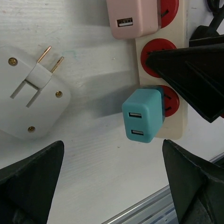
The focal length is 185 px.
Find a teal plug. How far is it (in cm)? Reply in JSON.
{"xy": [143, 115], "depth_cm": 15.5}
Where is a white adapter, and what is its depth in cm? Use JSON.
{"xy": [12, 92], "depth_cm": 13.2}
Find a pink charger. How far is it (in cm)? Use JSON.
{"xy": [130, 16], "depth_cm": 13.1}
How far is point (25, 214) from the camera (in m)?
0.088
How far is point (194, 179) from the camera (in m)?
0.087
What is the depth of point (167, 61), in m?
0.166
